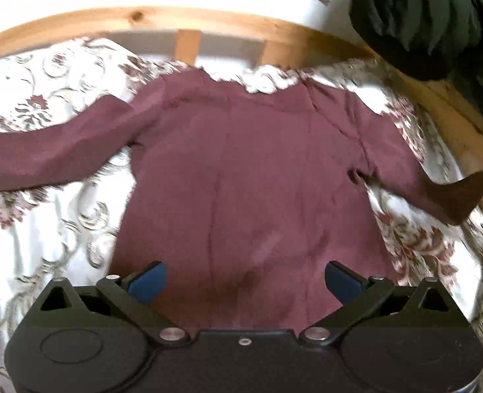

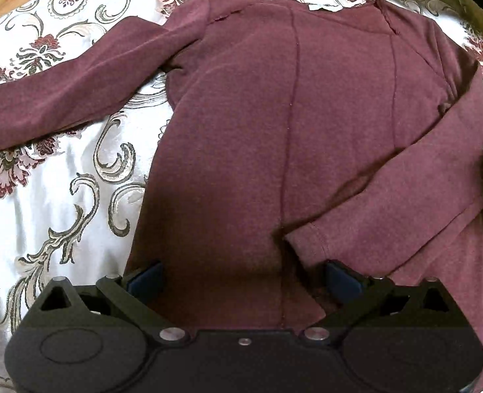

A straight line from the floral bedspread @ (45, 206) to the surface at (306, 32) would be 31.6 centimetres long.
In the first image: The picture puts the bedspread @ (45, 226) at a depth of 21.0 centimetres.
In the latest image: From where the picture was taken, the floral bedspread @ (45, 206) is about 15.8 centimetres away.
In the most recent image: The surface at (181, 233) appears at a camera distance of 15.4 centimetres.
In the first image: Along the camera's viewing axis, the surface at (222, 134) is 33.2 centimetres out.
